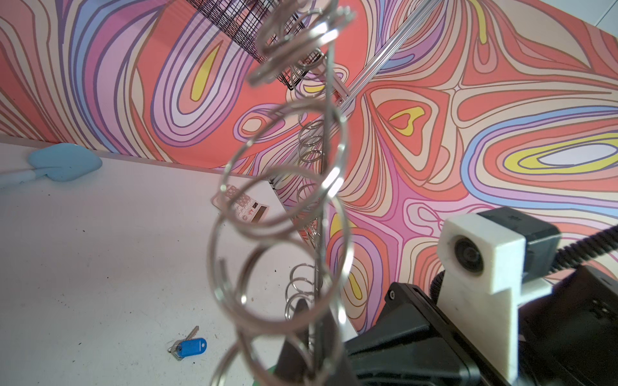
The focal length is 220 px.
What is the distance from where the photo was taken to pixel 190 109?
544mm

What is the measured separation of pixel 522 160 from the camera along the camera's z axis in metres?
0.562

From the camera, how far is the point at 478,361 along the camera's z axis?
0.420 feet

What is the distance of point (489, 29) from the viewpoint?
0.620 metres

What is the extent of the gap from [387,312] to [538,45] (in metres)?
0.789

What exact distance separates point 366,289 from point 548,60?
780mm

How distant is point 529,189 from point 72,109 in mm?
1033

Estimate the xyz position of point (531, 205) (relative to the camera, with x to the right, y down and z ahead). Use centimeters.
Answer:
(56.2, 3.7, 54.9)

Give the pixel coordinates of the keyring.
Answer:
(323, 187)

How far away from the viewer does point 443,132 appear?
66.0cm

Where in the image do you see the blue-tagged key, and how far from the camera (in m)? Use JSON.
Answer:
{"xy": [191, 346], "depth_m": 0.353}

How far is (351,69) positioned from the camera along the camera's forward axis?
0.752 meters

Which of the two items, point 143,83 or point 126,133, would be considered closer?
point 143,83

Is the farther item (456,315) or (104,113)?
(104,113)

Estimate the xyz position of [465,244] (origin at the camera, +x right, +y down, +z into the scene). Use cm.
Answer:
(8.6, 2.9, 12.0)

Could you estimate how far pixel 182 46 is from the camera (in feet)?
1.458

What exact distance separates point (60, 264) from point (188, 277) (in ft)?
0.580

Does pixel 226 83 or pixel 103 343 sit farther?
pixel 226 83

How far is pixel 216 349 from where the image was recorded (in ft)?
1.259
